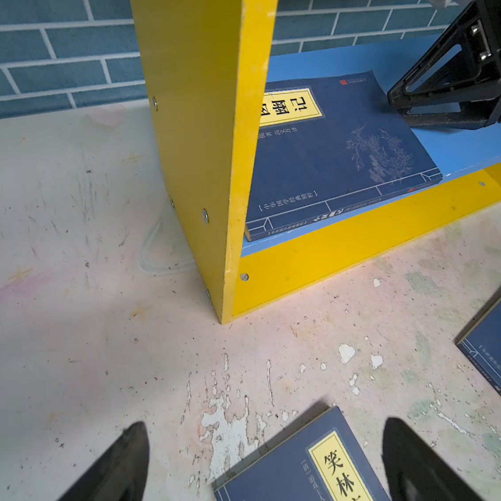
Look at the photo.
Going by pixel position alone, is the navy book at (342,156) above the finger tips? yes
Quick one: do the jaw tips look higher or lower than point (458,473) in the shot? higher
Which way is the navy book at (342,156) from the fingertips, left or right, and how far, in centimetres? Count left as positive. -7
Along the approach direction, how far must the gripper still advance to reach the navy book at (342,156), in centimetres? 19
